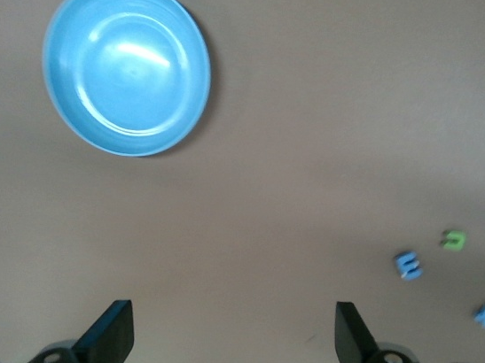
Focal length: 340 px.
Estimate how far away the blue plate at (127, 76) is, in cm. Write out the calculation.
Actual size ≈ 19.9 cm
Edges: (43, 67), (209, 67)
Apparent size = 209 - 43 = 166 px
Depth = focal length · actual size / apparent size = 340 · 19.9 / 166 = 40.8 cm
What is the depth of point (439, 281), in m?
0.477
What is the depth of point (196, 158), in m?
0.448
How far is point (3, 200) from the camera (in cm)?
47.6
